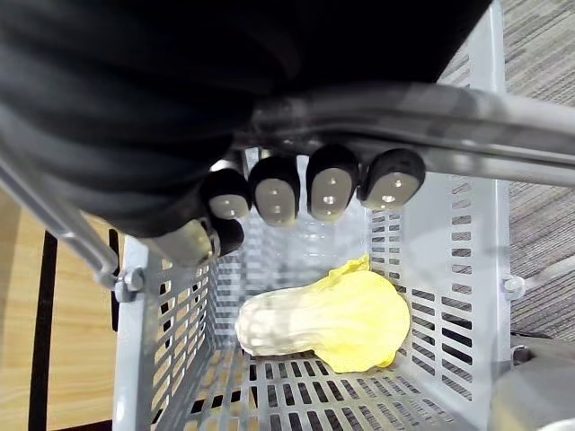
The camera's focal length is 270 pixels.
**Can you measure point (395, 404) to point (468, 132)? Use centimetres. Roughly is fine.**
My estimate is 25 centimetres.

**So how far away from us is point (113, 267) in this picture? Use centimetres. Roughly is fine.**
That's 12 centimetres.

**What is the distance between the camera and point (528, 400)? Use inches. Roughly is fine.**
Estimated at 6 inches.

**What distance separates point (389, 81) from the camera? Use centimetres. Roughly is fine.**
Approximately 7 centimetres.

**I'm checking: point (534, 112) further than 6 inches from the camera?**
no

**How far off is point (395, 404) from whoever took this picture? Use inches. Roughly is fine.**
Looks like 9 inches.

